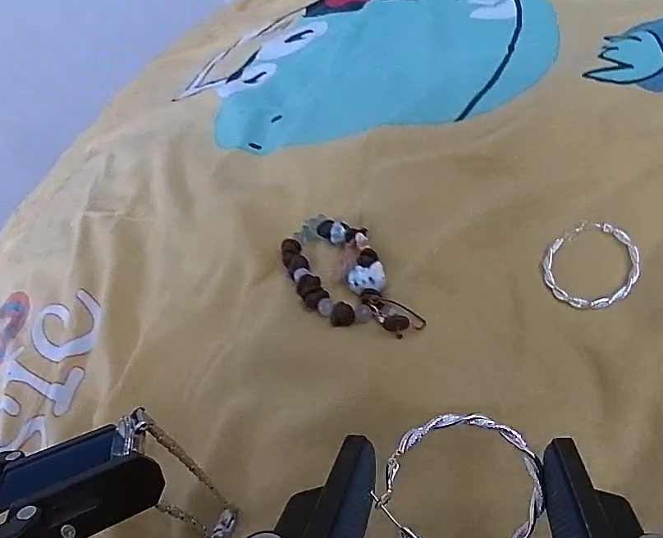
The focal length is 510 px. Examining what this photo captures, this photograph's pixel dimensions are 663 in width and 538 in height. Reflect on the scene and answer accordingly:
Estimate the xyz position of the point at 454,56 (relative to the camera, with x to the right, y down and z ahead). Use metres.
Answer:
(0.083, -0.160, 0.346)

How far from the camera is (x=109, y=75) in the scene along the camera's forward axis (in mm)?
1675

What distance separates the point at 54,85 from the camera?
1.480 metres

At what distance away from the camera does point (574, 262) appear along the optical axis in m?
0.187

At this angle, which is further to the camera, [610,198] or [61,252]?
[61,252]

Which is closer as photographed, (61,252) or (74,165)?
(61,252)

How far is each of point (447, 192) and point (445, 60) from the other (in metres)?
0.158

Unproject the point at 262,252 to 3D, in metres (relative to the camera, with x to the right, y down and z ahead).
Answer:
(-0.039, -0.010, 0.281)

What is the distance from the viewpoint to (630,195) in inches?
7.54

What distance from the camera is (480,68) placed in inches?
12.54

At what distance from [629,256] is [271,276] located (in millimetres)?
173

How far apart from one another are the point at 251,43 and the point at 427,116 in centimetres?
42.2

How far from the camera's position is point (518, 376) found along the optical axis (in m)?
0.169

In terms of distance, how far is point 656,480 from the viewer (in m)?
0.119

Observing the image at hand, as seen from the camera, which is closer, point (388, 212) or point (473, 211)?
point (473, 211)

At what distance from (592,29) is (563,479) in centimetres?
32.8

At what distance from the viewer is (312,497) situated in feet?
0.310

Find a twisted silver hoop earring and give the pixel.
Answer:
[466, 501]
